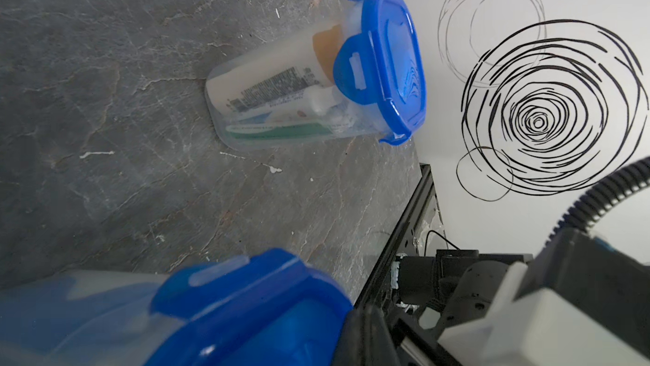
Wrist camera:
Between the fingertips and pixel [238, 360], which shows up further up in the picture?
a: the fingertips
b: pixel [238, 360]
a

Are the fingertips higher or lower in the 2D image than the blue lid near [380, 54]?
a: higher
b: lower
b

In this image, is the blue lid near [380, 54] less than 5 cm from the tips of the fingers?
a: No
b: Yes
a

